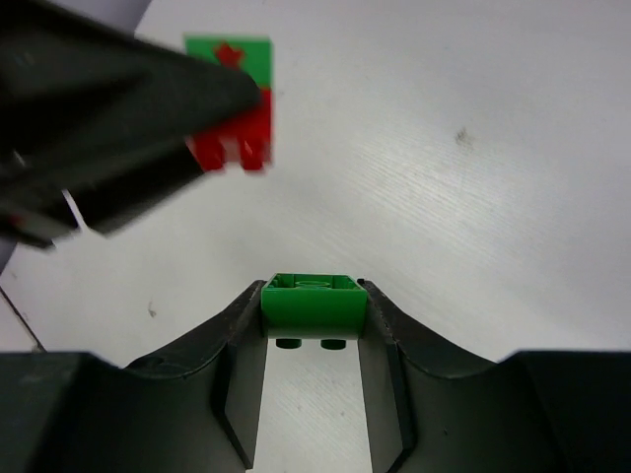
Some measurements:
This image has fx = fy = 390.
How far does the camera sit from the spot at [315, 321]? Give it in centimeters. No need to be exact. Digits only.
13
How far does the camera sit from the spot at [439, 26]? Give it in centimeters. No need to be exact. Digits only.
35
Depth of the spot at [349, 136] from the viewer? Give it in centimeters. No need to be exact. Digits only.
36
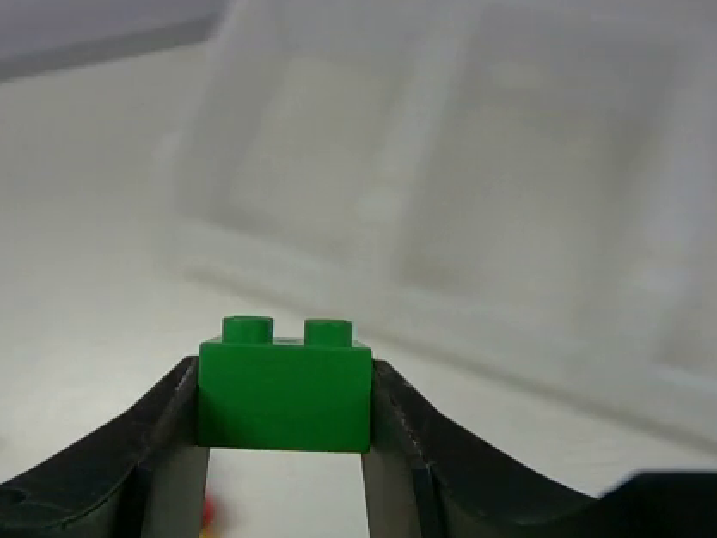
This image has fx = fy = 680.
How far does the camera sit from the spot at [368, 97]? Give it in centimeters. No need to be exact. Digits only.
43
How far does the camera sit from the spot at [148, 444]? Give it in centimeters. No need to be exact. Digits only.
9
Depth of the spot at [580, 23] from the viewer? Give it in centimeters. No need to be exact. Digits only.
35
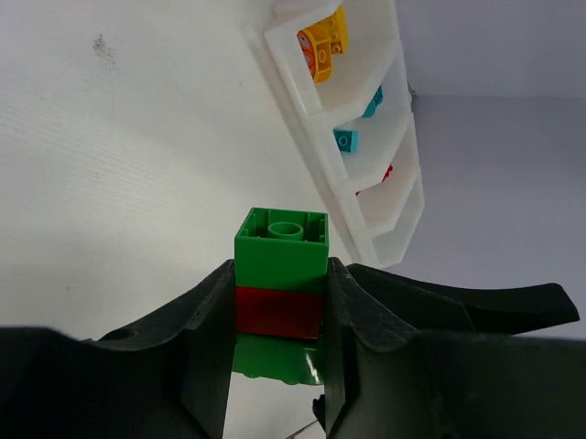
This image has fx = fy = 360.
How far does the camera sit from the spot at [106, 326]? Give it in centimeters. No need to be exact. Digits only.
30
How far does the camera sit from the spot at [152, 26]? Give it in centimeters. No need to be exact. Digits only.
27
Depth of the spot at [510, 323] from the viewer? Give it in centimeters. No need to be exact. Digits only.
18
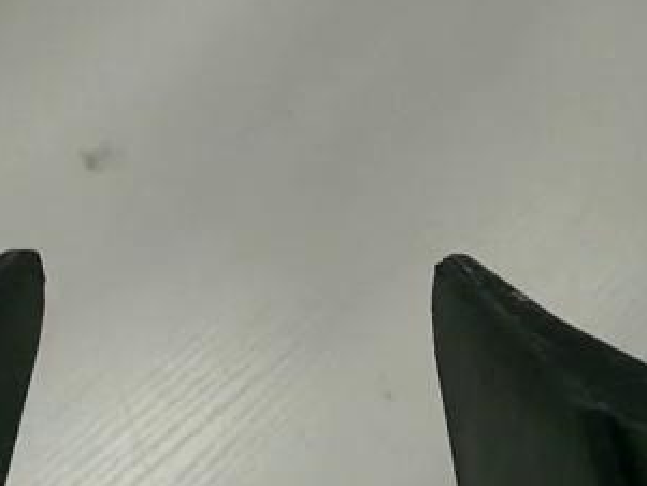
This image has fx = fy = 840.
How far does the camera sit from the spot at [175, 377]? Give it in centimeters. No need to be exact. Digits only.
37
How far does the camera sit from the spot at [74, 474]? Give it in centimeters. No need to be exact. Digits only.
36
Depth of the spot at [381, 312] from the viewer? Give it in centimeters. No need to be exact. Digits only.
37
